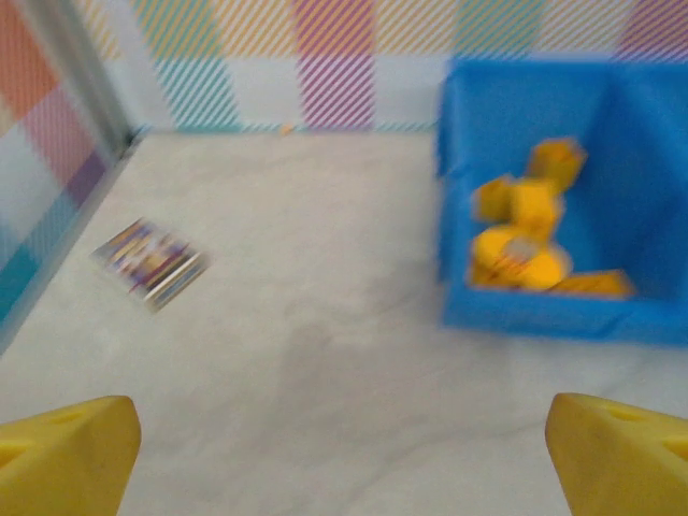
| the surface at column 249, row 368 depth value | 31.3cm |
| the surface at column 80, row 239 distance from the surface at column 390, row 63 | 38.4cm |
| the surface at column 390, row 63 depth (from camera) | 48.5cm |
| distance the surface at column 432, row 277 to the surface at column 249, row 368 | 16.7cm |
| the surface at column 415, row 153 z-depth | 48.1cm |
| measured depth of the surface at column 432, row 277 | 36.1cm |
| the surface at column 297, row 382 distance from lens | 30.4cm |
